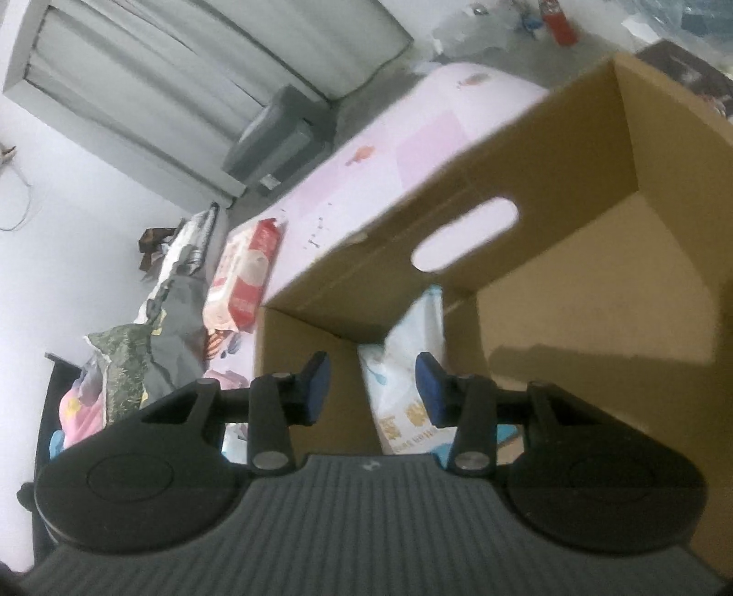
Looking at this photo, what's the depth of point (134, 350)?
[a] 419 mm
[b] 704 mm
[b]
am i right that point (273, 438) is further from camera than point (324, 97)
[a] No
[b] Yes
[a]
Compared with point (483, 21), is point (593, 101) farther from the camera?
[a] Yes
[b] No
[b]
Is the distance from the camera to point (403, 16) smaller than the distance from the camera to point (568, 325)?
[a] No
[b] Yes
[a]
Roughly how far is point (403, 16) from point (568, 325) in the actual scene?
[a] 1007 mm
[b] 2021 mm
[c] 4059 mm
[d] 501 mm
[b]
